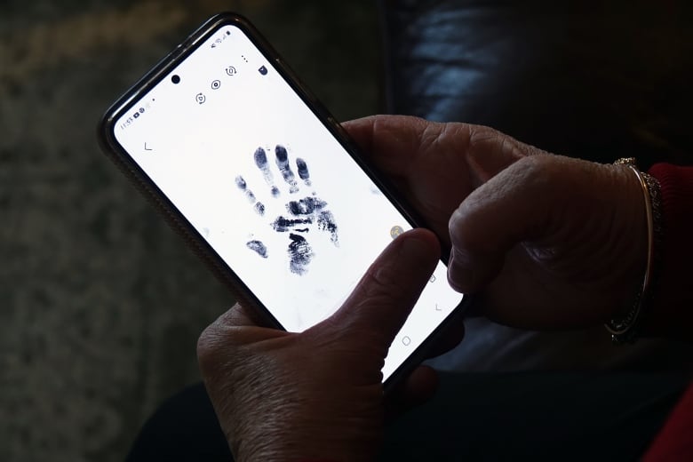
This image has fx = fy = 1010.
The Euclidean distance from the phone frame at <182, 220> to the gold bangle bracelet at <641, 303> measures 174 millimeters.
From the lens, the smartphone at <264, 184> is about 389 millimeters away.
The phone frame at <182, 220> is at a depth of 382 millimeters.
From where the picture was taken, the gold bangle bracelet at <641, 303> is about 373 millimeters away.
The spot at <645, 4> has a depth from the camera of 427 millimeters.
Measured from the camera, the spot at <351, 242> is 393 millimeters away.
The estimated depth of the spot at <261, 147> from the camera is 389 millimeters.
The distance between the lens and the spot at <251, 248> is 387 millimeters.
